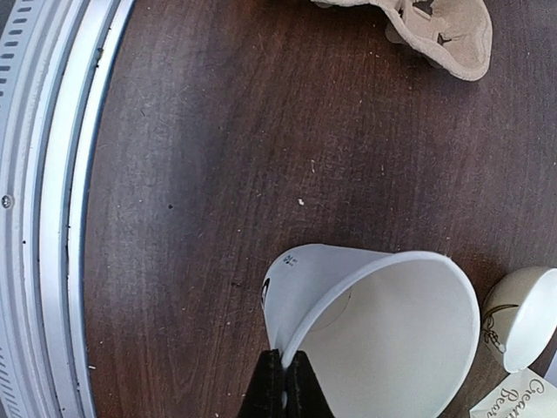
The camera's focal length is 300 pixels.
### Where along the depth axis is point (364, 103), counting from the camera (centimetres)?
21.0 cm.

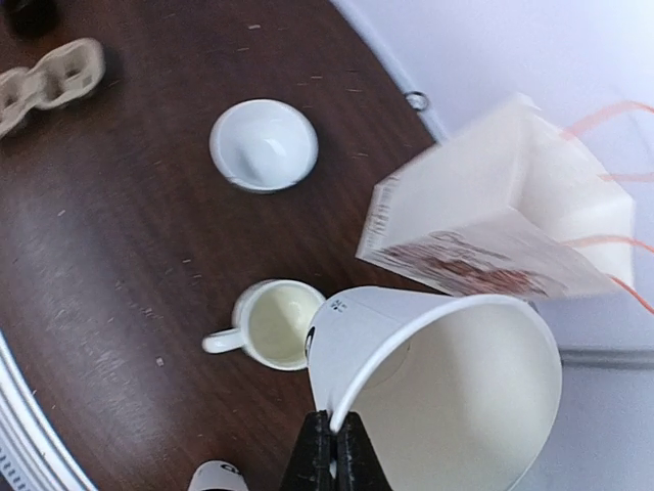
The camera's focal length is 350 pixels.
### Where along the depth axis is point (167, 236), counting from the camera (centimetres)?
38.4 cm.

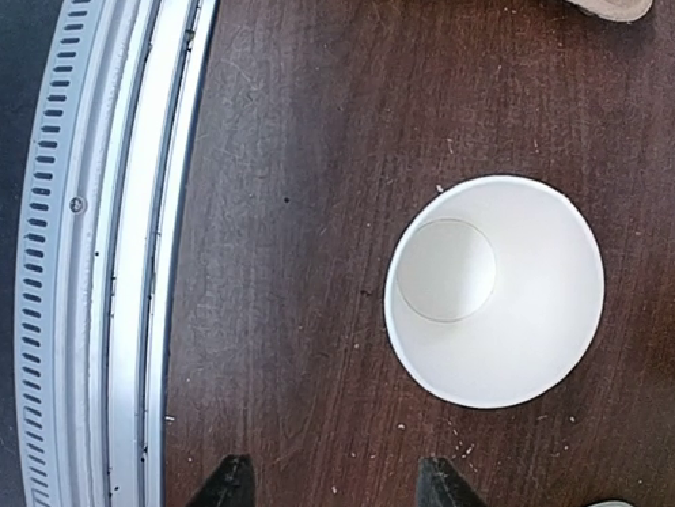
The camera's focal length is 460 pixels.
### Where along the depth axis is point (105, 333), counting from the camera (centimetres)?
28.2 cm.

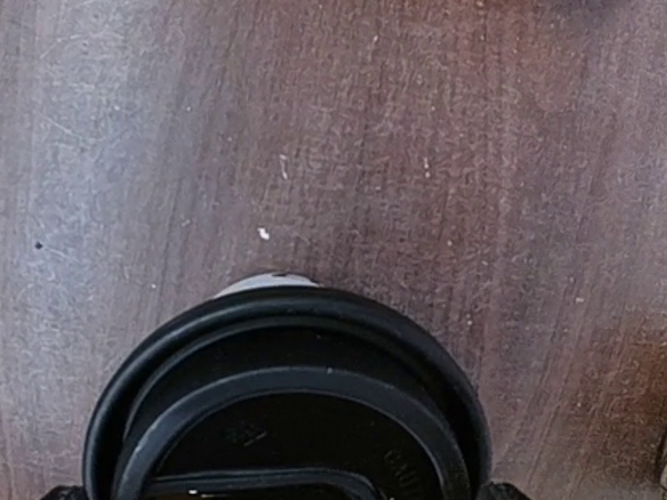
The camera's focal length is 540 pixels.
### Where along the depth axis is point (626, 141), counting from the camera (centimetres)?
22.5 cm.

